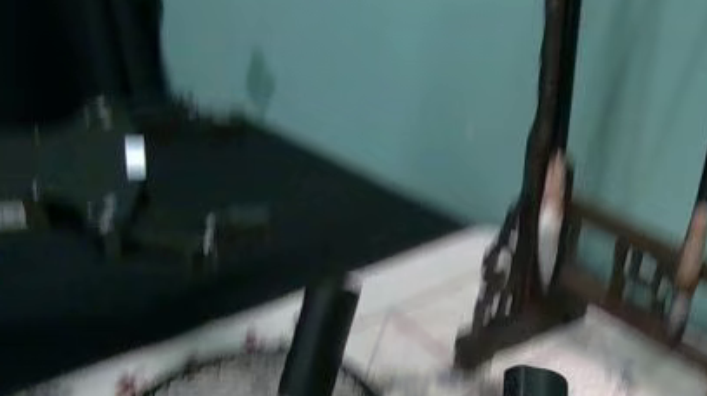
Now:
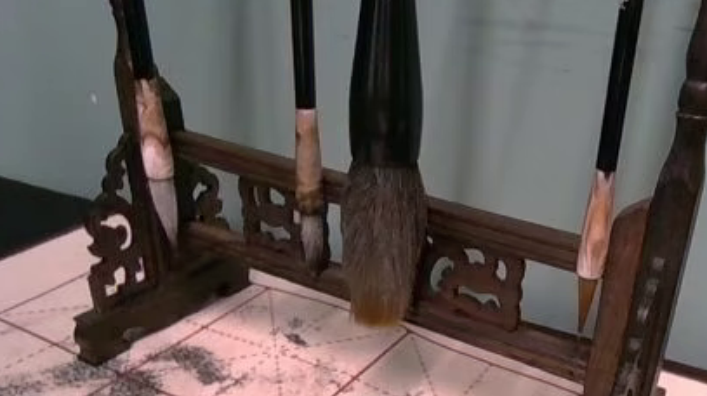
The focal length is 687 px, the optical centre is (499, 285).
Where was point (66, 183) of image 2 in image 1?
[436, 190]
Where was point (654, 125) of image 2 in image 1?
out of view
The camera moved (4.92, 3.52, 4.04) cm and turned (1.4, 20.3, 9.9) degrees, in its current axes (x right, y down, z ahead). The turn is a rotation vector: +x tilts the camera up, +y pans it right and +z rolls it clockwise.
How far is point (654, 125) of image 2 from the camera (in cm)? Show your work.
Same point in image 1: out of view, so can't triangulate
Depth ≈ 33.6 cm
